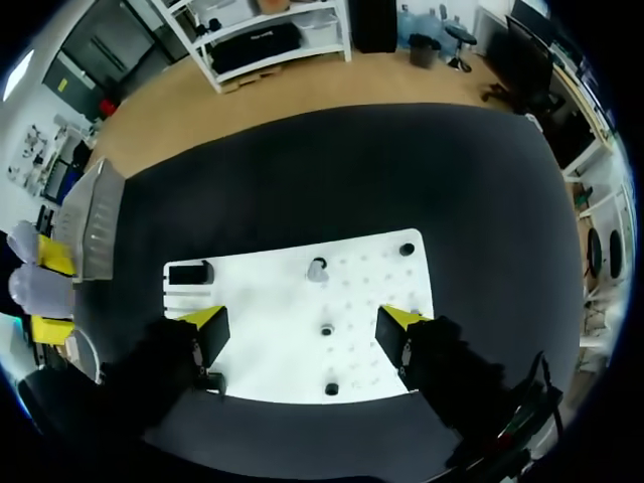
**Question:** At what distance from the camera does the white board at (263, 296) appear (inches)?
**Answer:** 7.7 inches

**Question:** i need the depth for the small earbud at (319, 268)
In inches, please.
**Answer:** 6.7 inches

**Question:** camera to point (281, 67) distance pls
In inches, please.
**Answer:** 54.0 inches

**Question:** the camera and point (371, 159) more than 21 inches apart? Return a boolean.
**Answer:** false

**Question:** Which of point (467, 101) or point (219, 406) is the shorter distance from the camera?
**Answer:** point (219, 406)

